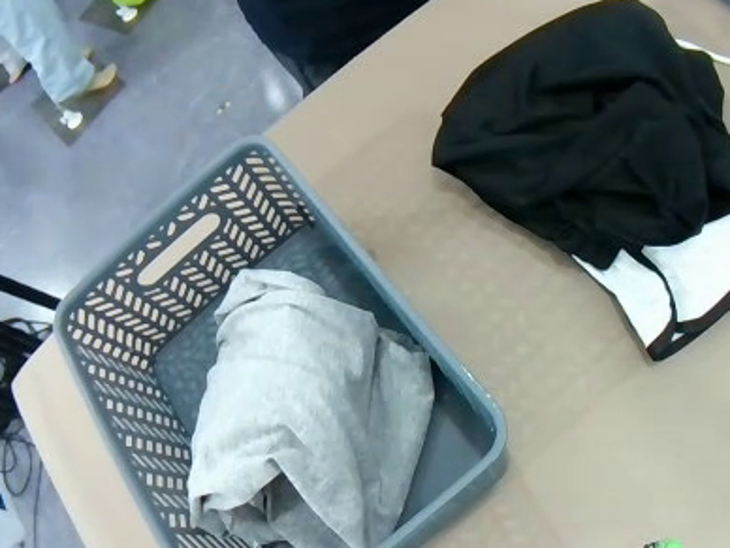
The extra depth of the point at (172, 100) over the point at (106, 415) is 62.0 inches.
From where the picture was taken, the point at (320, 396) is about 16.9 inches away.
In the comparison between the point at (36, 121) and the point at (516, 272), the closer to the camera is the point at (516, 272).
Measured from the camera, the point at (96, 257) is 74.7 inches away.
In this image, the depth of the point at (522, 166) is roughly 19.9 inches.
